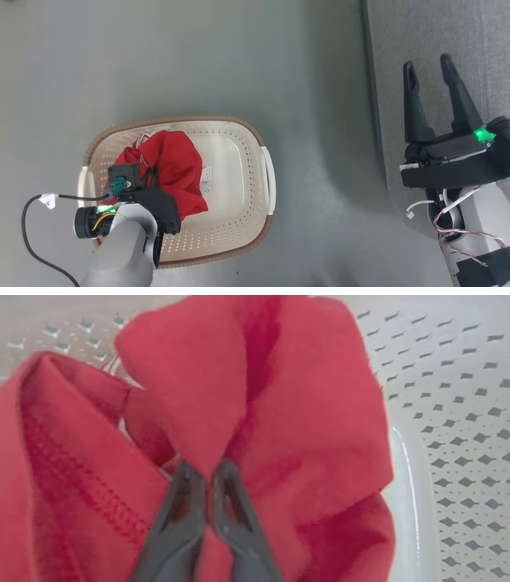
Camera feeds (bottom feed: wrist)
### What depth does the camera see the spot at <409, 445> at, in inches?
It's about 11.1 in away.

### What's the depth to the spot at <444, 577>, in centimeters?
Maybe 25.8 cm.

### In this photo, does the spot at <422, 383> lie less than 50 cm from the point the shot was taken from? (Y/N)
Y

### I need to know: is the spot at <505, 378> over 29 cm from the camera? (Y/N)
N

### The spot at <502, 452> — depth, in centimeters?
Somewhere near 22.9 cm.

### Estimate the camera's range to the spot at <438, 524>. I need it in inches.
Maybe 10.4 in.

